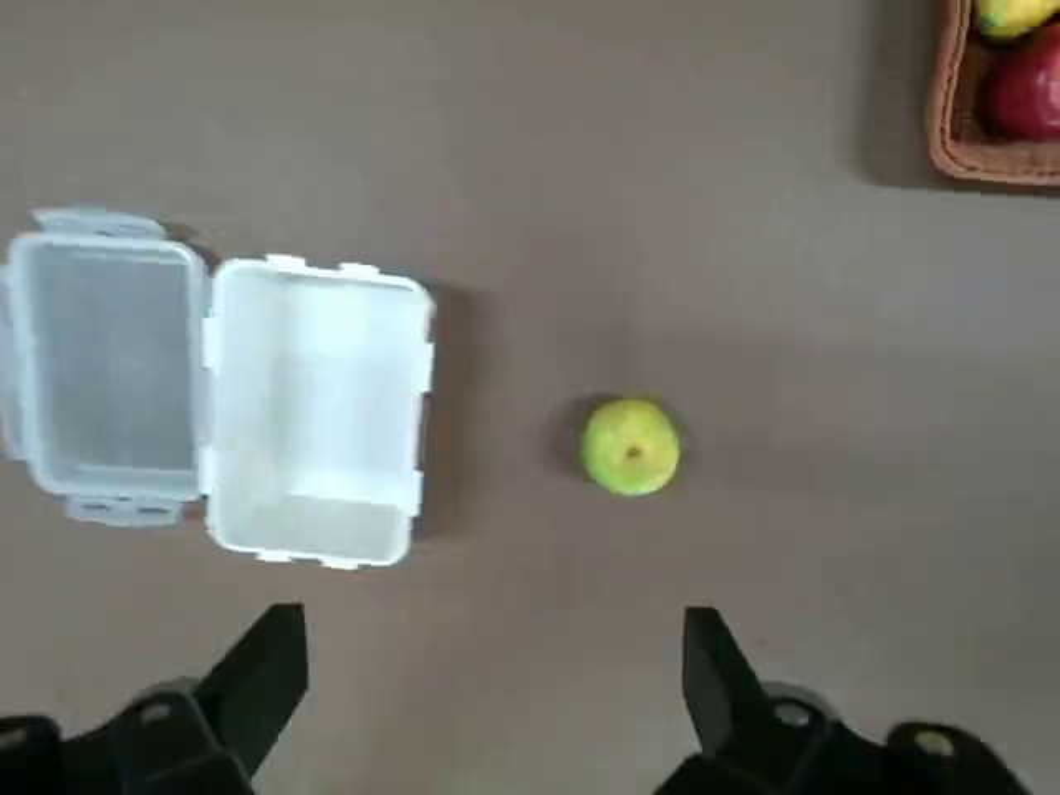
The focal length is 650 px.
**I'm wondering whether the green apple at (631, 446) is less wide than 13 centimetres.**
yes

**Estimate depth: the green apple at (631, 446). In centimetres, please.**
51.4 centimetres

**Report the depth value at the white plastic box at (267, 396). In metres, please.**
0.539 metres

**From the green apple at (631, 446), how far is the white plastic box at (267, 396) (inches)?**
12.0 inches

